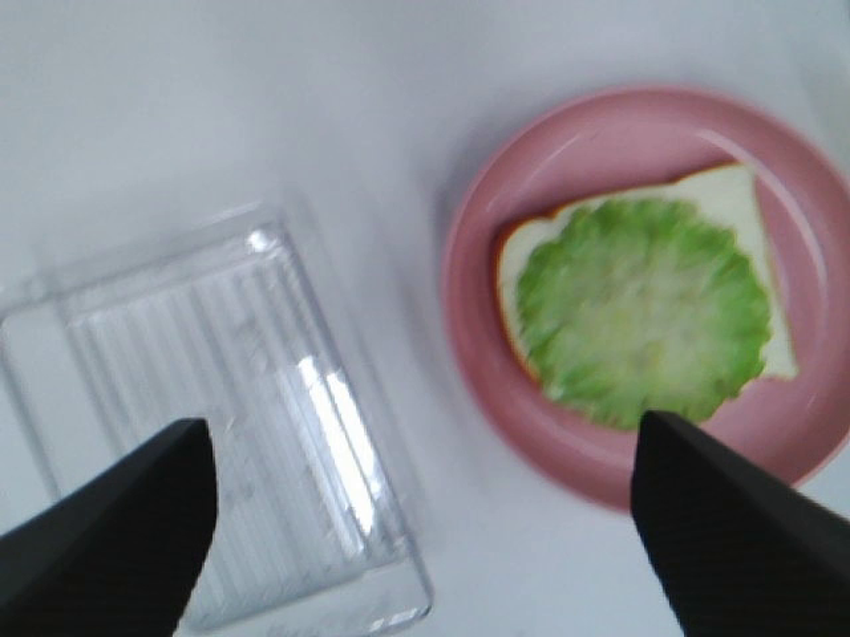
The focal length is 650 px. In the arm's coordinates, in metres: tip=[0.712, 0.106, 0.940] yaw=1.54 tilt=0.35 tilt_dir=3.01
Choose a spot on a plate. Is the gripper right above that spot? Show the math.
Plate: at (624, 138)
Going straight down, the gripper lands at: (397, 346)
Offset right in the image ≈ 0.112 m
Offset up in the image ≈ 0.106 m
Image right, in the arm's axes = (cos(yaw), sin(yaw)) = (cos(1.54), sin(1.54)) = (0.031, 1.000)
Image up, in the arm's axes = (-sin(yaw), cos(yaw)) = (-1.000, 0.031)
Move = offset right × image right + offset up × image up = 0.112 × (0.031, 1.000) + 0.106 × (-1.000, 0.031) = (-0.103, 0.115) m
New position = tip + move = (0.712, 0.106) + (-0.103, 0.115) = (0.609, 0.221) m
Distance to move = √((-0.103)² + 0.115²) = 0.154 m
Lined up (within 0.02 m)? 0.154 ≥ 0.02, so no
